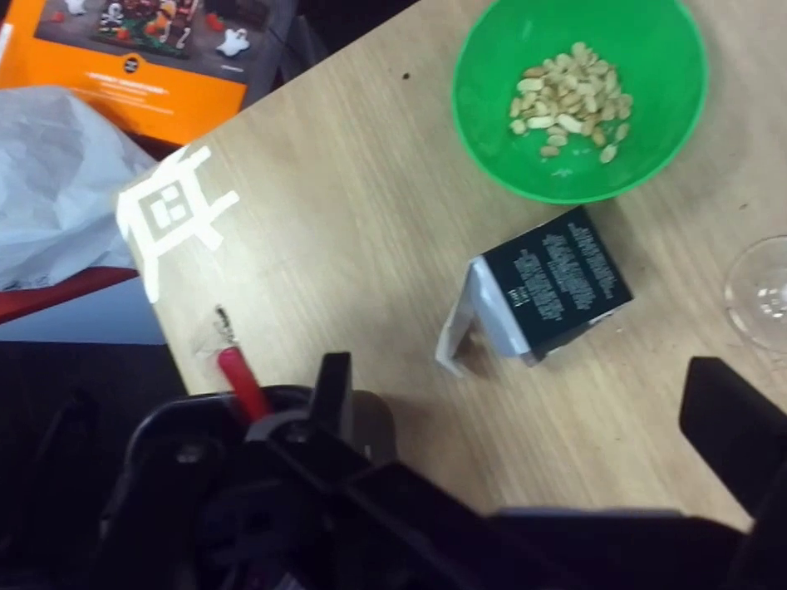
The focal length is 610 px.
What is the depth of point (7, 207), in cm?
56.8
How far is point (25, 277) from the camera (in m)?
0.64
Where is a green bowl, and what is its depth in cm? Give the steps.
Position in the image: (642, 34)
Endpoints: (452, 102), (704, 102)
Size in the image = 704 - 452 = 252 px
Real size ≈ 15.9 cm
Depth = focal length * real size / size in the image = 610 * 15.9 / 252 = 38.5 cm
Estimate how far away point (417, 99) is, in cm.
47.7
